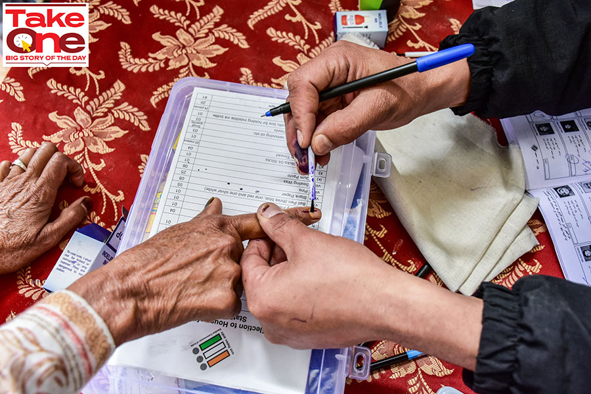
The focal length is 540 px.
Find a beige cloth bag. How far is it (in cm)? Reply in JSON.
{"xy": [458, 196], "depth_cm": 47.7}
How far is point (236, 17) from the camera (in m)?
0.56
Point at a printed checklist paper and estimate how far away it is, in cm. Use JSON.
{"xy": [236, 161], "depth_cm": 44.6}
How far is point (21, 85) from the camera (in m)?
0.53
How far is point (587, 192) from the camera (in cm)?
48.0
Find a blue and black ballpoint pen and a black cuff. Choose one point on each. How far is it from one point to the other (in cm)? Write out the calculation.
Blue and black ballpoint pen: at (387, 75), depth ≈ 39.2 cm
Black cuff: at (475, 73), depth ≈ 42.5 cm
Offset across the image ≈ 7.6 cm
Depth offset = 42.5 - 39.2 = 3.3 cm
Distance = sqrt(offset across the image^2 + depth offset^2) = sqrt(7.6^2 + 3.3^2) = 8.3 cm
